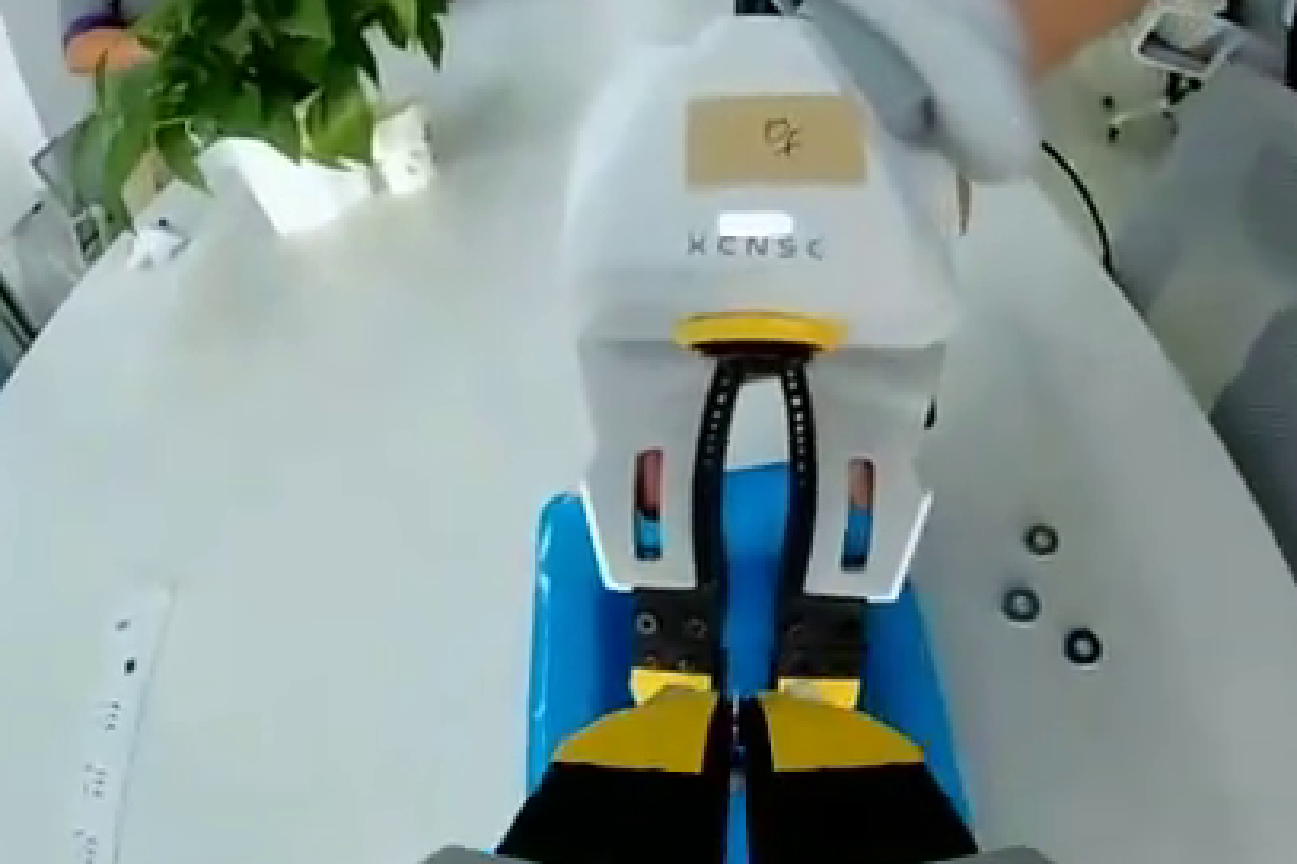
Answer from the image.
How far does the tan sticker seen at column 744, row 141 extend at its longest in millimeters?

25mm.

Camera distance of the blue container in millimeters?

222mm.

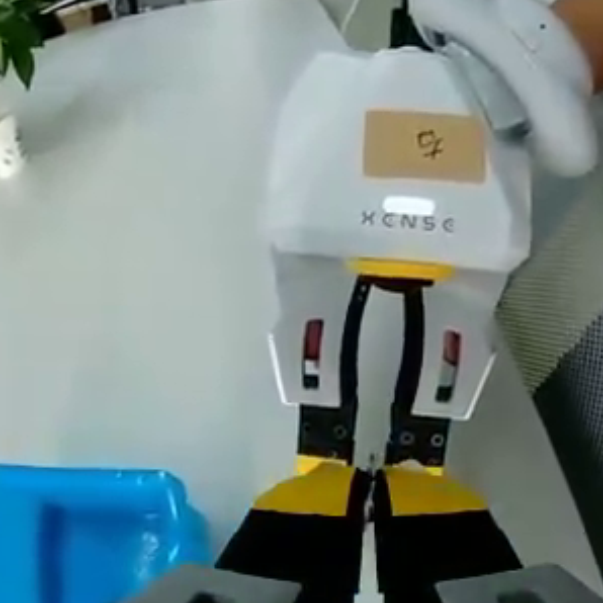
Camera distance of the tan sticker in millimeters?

87mm.

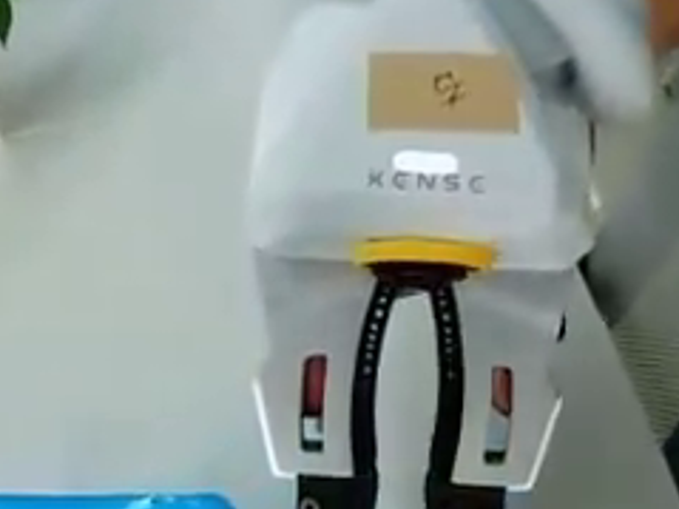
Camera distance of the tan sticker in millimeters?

98mm.

